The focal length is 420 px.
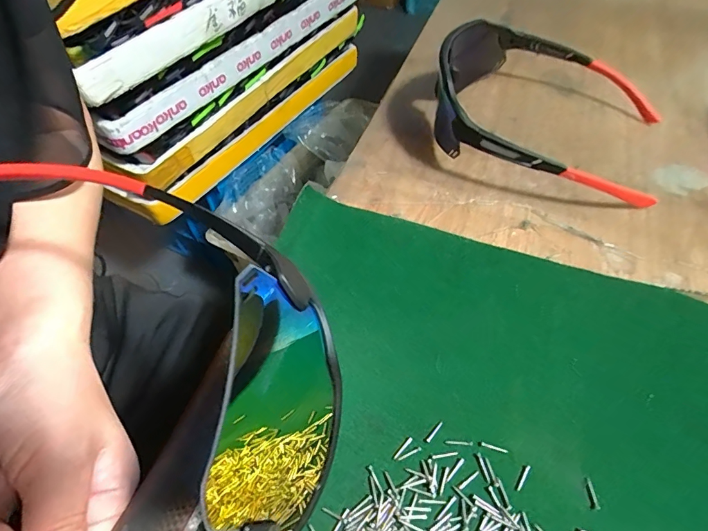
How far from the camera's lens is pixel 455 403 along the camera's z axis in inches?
8.29

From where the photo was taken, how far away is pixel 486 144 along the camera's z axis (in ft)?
0.911

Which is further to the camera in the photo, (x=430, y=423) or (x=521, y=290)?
(x=521, y=290)

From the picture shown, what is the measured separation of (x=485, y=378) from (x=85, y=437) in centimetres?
18.6

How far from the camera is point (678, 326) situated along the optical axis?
23.4cm

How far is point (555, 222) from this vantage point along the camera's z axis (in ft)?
0.930

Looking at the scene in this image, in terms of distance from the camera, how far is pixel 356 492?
182 mm

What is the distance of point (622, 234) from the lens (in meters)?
0.274

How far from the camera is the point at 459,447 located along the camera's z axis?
19.2 centimetres

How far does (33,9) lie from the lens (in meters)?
0.200

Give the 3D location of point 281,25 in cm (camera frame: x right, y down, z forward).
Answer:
(-13.5, -44.8, 77.8)

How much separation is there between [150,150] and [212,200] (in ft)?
0.654

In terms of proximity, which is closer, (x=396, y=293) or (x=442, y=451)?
(x=442, y=451)

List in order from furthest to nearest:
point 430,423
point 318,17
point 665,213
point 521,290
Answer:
point 318,17 > point 665,213 > point 521,290 > point 430,423

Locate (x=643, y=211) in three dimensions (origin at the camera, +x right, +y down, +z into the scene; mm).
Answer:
(202, -37, 290)

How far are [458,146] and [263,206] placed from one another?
67.0cm

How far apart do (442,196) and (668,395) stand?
0.566ft

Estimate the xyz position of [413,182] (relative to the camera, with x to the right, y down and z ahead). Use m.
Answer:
(0.043, -0.061, 0.305)

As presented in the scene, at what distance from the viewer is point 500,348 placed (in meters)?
0.229

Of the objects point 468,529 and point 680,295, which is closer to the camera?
point 468,529

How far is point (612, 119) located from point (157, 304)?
43.8cm

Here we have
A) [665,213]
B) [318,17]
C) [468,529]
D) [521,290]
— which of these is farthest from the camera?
[318,17]

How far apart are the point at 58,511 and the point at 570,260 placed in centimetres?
28.7
